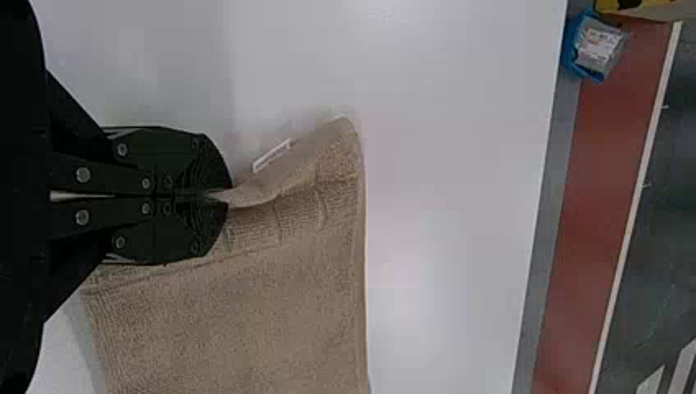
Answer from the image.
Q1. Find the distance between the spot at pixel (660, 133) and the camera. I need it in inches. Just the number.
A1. 93.3

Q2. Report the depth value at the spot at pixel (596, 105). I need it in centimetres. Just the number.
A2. 188.6

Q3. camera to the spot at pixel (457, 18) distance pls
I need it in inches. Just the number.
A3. 10.3

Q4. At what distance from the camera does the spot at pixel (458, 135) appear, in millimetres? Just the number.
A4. 293

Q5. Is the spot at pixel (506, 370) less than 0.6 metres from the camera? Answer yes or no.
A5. yes

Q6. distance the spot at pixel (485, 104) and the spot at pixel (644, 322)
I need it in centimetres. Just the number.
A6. 398.7

